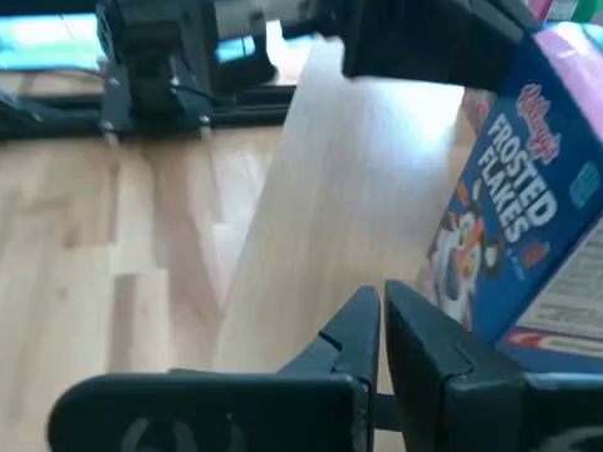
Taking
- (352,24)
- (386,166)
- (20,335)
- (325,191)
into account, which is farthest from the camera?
(20,335)

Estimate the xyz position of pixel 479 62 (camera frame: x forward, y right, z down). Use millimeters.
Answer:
(140, 64, -59)

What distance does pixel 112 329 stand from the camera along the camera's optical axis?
1.099 feet

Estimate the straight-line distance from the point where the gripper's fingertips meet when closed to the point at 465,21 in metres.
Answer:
0.100

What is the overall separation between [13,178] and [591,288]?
51.8cm

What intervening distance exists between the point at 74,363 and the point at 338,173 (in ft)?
0.780

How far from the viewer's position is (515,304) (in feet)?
0.318

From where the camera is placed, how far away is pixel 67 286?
361 millimetres

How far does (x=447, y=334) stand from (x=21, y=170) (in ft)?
1.684

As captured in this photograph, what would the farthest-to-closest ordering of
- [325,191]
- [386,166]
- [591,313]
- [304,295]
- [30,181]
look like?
[30,181], [386,166], [325,191], [304,295], [591,313]

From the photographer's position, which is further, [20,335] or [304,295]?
[20,335]

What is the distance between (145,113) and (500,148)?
476mm

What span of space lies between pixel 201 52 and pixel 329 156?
143 millimetres

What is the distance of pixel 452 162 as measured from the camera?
272 millimetres

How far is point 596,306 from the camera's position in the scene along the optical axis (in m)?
0.090

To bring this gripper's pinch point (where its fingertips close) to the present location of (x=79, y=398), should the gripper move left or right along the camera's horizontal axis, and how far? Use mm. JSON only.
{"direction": "left", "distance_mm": 42}

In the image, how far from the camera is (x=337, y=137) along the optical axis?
0.935 ft

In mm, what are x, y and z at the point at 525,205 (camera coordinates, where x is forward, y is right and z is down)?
(98, 57, -5)

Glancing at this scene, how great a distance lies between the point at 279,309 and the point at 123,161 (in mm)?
372

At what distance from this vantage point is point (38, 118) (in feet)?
1.608

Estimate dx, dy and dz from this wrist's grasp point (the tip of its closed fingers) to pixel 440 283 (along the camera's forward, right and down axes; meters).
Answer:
(0.043, 0.031, 0.003)

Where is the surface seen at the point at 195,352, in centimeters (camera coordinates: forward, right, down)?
(32.3, -8.1, 9.7)

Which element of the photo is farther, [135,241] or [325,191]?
[135,241]

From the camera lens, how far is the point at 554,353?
10.4cm

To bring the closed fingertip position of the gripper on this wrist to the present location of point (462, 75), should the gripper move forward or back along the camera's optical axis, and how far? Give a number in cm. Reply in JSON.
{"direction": "forward", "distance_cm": 4.0}

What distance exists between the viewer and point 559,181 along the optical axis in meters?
0.086

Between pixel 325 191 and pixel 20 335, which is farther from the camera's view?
pixel 20 335
